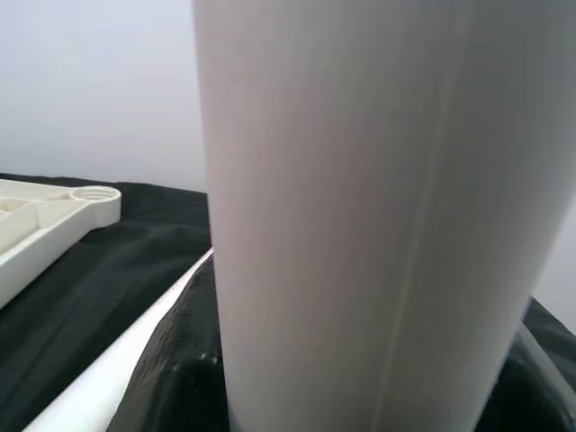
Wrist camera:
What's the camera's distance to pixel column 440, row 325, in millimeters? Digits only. 51
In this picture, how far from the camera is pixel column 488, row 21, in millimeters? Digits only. 37
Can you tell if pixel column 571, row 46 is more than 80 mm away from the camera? no
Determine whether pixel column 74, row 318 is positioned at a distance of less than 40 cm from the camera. yes
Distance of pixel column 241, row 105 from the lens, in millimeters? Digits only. 45
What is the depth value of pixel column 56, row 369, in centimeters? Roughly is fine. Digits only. 21
